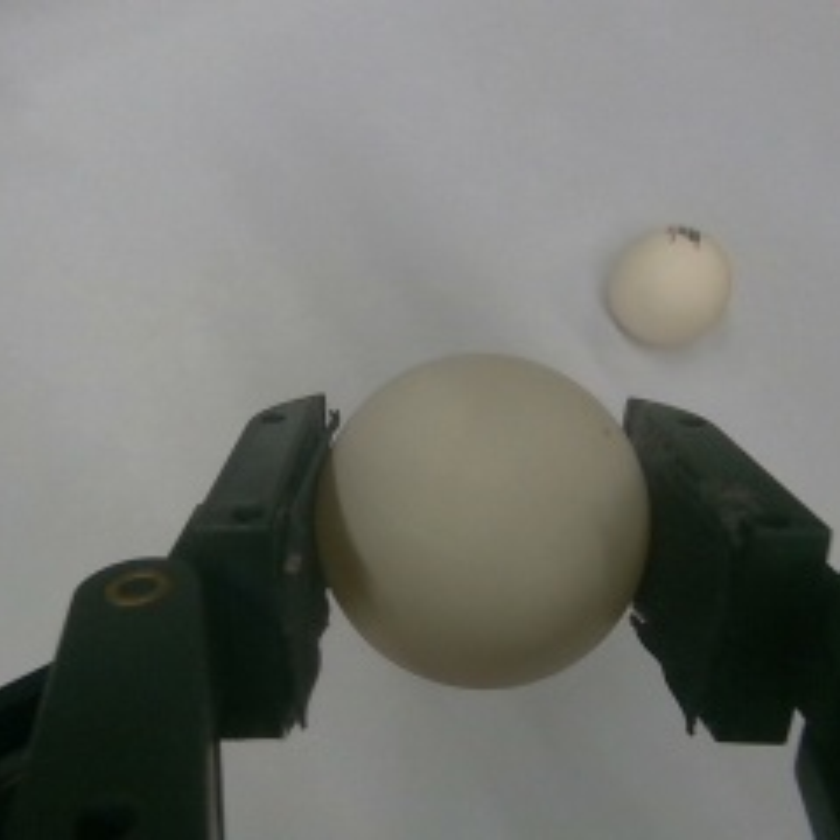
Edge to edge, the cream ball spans 3.8cm.
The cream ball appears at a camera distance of 8.2cm.
